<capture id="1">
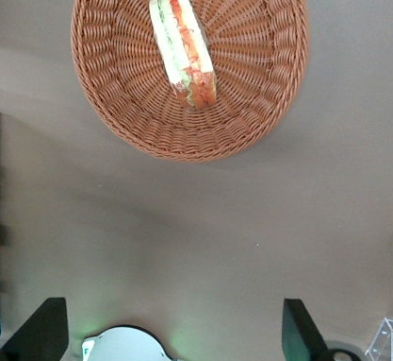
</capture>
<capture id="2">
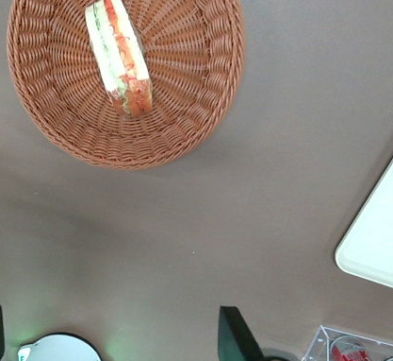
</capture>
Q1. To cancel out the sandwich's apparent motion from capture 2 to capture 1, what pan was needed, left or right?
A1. right

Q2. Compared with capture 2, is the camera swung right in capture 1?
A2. no

